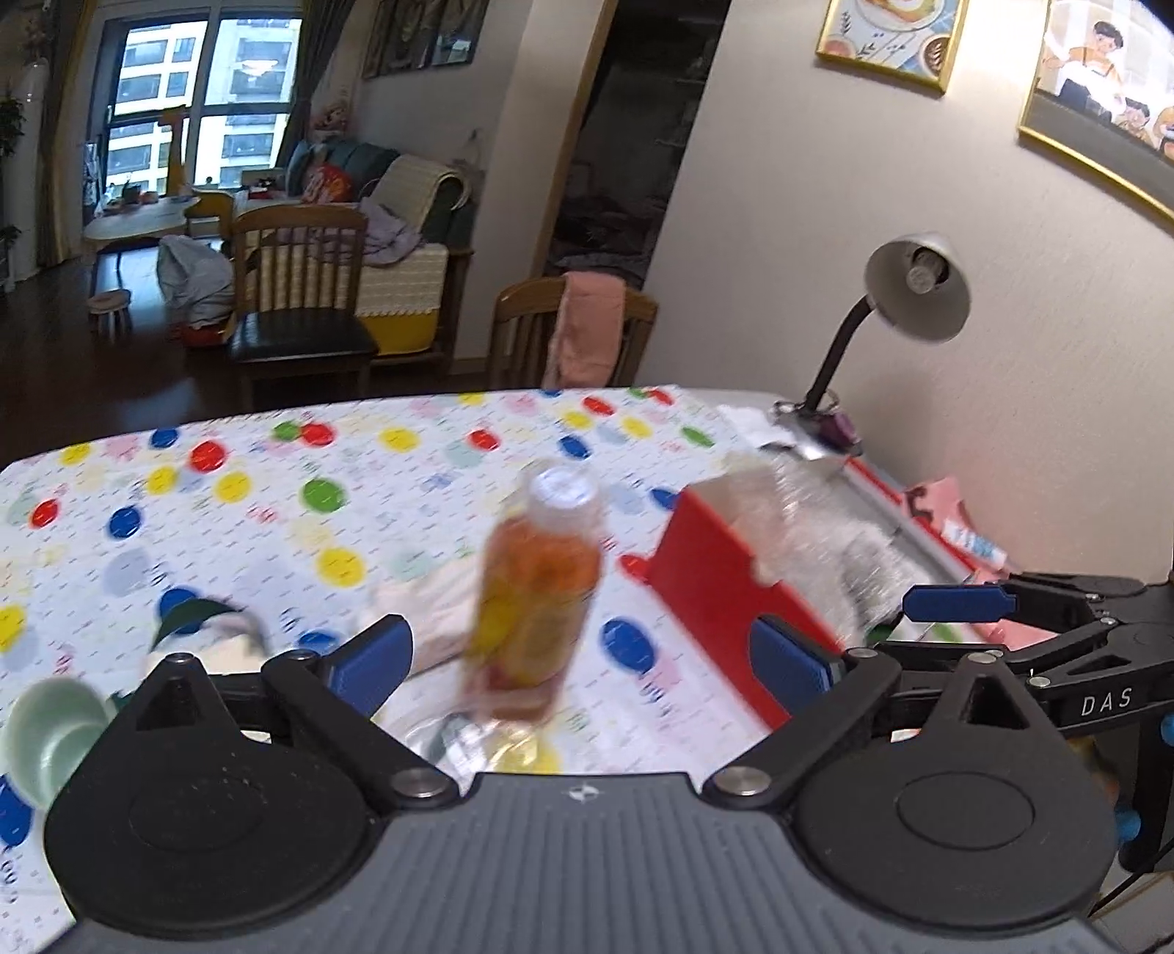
**Using the camera axes x right, y down, z forward, what are the x, y, z coordinates of the desk lamp in mm?**
(398, -233, 549)

**In mm, what is the displacement from the camera's optical center to the orange drink bottle? Use the axes x right, y down, z forward.**
(-22, 48, 260)

